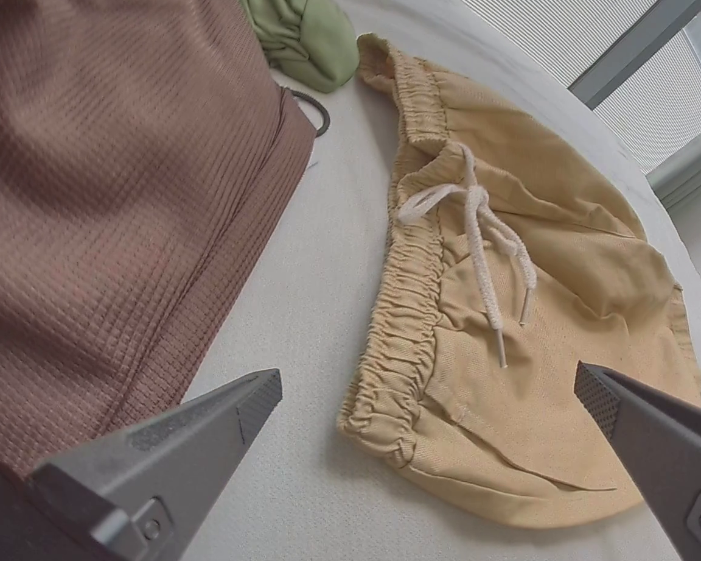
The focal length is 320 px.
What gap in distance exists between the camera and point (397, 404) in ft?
0.38

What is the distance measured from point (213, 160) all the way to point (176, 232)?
0.03 m

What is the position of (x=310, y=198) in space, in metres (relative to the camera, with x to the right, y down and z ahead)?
(-0.022, -0.041, 0.161)

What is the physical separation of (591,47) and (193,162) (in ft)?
5.29

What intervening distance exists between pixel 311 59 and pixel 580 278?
10.03 inches

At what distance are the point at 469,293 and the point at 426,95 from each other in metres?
0.13

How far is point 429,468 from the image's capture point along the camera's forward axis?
0.364 ft

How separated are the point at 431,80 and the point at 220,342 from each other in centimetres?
20.1

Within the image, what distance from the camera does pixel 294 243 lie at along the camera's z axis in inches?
5.68

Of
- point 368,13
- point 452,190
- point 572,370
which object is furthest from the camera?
point 368,13

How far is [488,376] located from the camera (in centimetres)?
14.6

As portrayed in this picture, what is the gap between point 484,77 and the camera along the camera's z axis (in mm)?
366

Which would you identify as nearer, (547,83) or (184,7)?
(184,7)

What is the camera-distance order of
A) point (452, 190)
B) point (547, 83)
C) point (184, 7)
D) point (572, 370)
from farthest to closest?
1. point (547, 83)
2. point (572, 370)
3. point (452, 190)
4. point (184, 7)

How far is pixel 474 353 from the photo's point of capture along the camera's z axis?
0.14 metres

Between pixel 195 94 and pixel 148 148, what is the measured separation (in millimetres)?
33

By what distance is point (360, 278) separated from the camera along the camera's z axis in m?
0.15

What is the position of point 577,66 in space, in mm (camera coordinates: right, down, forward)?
(990, -932, 953)

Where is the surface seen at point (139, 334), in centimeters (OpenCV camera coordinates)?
(-5.8, 1.7, 8.3)

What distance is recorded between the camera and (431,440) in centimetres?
11.8

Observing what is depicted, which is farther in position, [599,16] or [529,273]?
[599,16]

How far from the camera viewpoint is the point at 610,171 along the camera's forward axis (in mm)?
526

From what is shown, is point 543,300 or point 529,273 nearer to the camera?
point 529,273
